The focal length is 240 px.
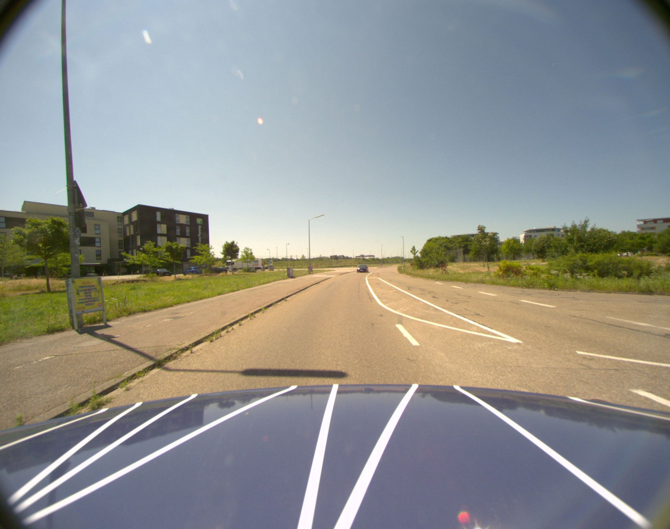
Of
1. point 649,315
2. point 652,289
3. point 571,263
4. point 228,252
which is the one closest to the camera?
point 649,315

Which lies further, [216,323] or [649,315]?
[649,315]

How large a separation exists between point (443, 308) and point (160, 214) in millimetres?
68815

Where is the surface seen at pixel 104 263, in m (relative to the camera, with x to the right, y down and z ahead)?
(-55.09, -0.93, 55.96)

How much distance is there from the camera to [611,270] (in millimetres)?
12889

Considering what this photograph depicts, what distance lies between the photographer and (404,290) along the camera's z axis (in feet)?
48.4

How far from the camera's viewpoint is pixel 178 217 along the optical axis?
6190 cm

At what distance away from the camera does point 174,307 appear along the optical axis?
9.13 metres

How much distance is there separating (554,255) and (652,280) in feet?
16.2

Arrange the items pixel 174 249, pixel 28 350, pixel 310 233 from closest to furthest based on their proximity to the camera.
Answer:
pixel 28 350 → pixel 174 249 → pixel 310 233

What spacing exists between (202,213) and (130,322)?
6786 centimetres

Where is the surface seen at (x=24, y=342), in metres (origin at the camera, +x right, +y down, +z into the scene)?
(-6.74, 1.63, 5.08)

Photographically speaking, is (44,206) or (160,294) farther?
(44,206)

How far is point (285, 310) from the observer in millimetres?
8726

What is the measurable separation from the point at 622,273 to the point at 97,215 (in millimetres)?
86988

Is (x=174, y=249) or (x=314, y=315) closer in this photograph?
(x=314, y=315)

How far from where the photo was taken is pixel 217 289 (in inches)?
569

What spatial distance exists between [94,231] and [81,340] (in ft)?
233

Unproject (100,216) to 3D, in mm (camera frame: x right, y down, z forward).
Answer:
(-57888, -12413, 57673)

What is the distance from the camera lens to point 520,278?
16075mm

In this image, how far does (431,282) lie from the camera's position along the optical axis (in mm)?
20145

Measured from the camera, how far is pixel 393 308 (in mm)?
9231

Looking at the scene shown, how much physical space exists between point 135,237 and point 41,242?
47.5 meters
